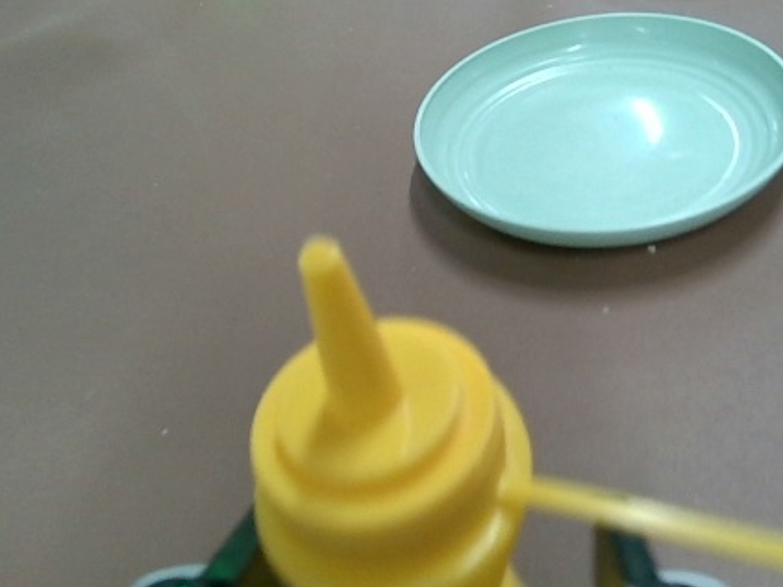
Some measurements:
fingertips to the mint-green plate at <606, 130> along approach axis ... 23.8 cm
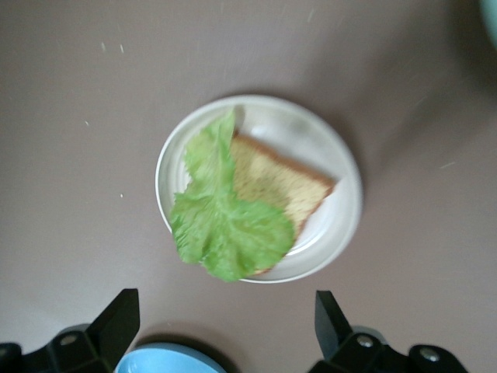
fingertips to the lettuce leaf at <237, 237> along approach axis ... 13.2 cm
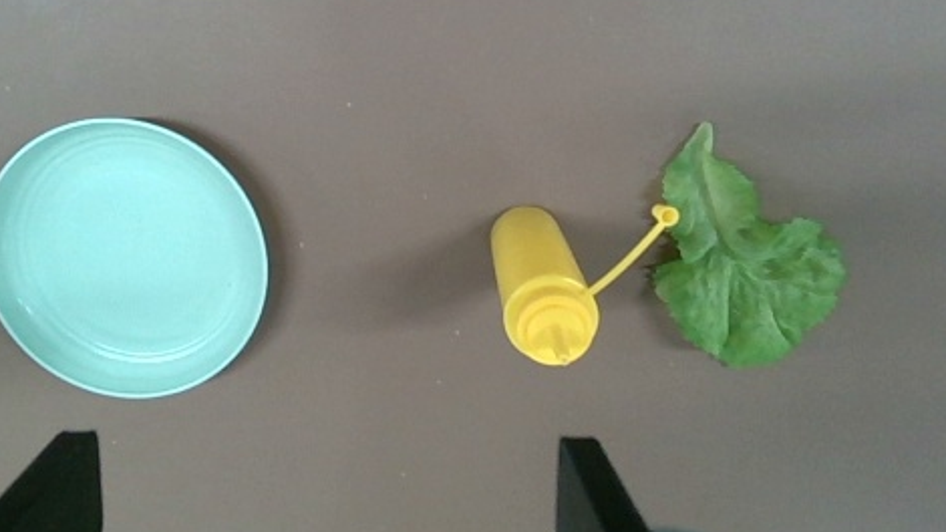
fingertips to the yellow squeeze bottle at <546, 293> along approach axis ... 22.0 cm
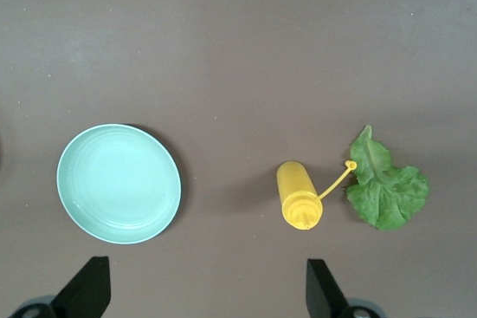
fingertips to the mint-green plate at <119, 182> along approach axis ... 37.7 cm
